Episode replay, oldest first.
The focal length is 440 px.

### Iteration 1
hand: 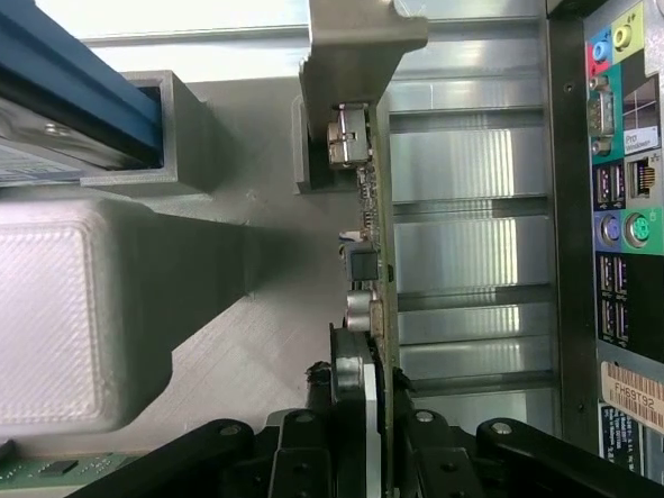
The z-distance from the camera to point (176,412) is 19 centimeters.
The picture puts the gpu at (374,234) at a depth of 13 centimeters.

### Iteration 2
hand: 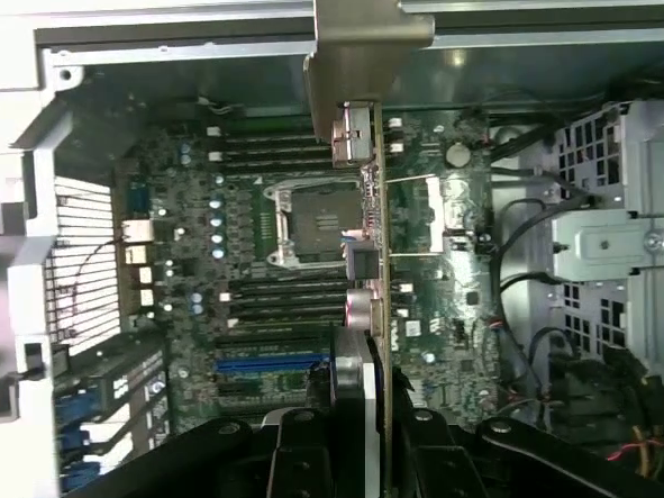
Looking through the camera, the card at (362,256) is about 13 centimeters away.
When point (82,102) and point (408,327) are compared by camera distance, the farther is point (408,327).
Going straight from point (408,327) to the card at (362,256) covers 26 centimeters.

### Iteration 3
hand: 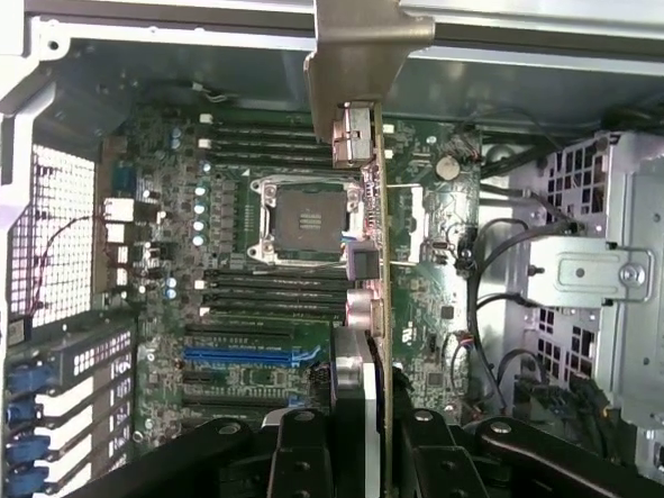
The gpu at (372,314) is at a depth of 13 centimeters.
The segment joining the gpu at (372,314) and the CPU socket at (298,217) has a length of 25 centimeters.
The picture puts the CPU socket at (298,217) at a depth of 37 centimeters.

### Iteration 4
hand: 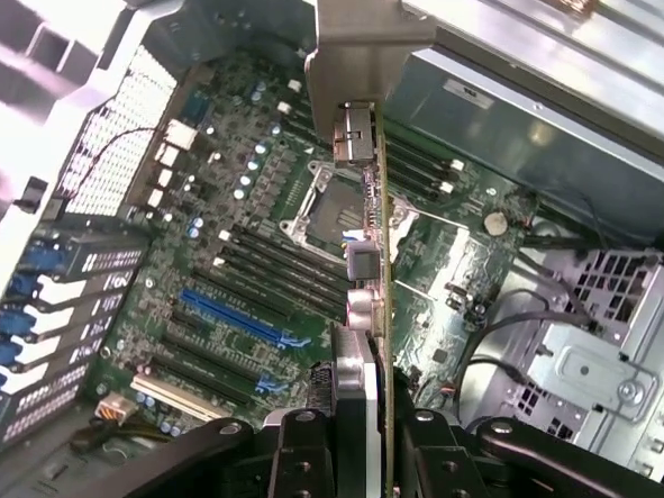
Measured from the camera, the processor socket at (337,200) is 37 centimeters away.
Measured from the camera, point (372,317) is 13 centimeters away.
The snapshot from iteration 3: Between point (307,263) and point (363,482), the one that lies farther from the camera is point (307,263).

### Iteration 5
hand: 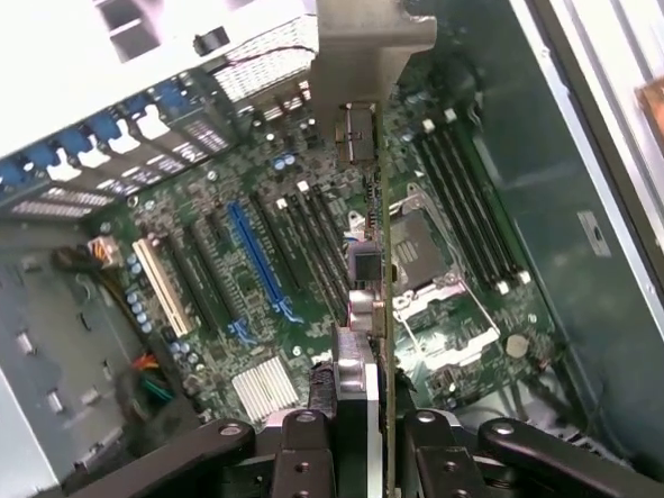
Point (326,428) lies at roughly 10 centimeters from the camera.
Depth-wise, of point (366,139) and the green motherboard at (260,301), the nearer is point (366,139).
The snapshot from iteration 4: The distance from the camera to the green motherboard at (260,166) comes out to 37 centimeters.
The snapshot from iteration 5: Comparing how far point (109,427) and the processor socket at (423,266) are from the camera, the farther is the processor socket at (423,266).
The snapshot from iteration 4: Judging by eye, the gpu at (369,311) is 14 centimeters from the camera.
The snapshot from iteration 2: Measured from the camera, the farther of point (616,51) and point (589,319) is point (589,319).
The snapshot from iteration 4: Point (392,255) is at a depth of 36 centimeters.
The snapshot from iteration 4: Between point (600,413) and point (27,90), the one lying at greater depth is point (27,90).
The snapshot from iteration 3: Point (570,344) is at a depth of 34 centimeters.
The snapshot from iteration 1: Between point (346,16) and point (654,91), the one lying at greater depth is point (654,91).
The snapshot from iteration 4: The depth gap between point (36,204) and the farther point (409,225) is 14 centimeters.
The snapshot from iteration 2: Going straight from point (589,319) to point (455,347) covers 11 centimeters.
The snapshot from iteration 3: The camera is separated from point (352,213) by 37 centimeters.
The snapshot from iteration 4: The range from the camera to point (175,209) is 37 centimeters.
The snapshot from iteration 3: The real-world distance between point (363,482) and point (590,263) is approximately 26 centimeters.
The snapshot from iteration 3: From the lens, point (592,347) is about 31 centimeters away.
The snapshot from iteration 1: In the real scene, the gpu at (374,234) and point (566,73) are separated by 12 centimeters, point to point.
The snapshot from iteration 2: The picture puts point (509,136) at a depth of 39 centimeters.
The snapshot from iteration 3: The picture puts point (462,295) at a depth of 38 centimeters.
